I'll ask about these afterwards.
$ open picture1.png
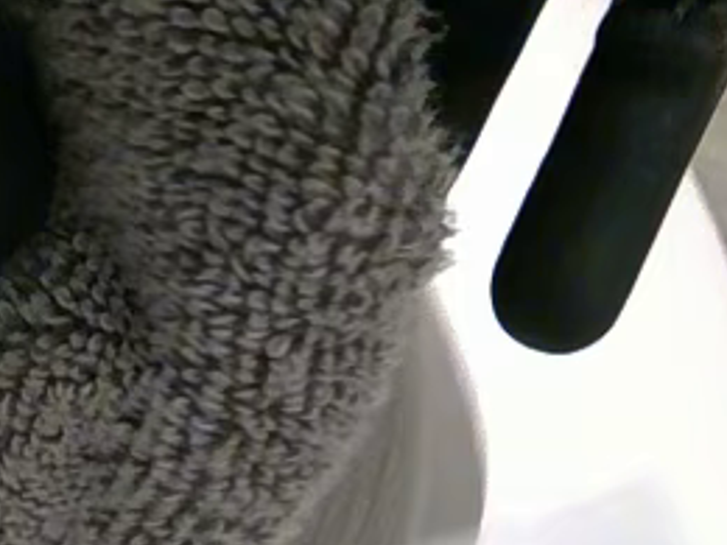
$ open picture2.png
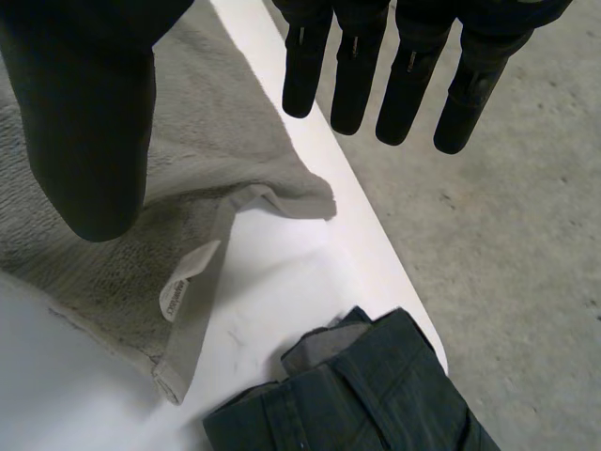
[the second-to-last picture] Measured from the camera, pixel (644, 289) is 610 mm away.
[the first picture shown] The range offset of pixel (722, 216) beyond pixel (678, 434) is 153 mm.
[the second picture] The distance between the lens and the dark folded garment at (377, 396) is 213 mm.
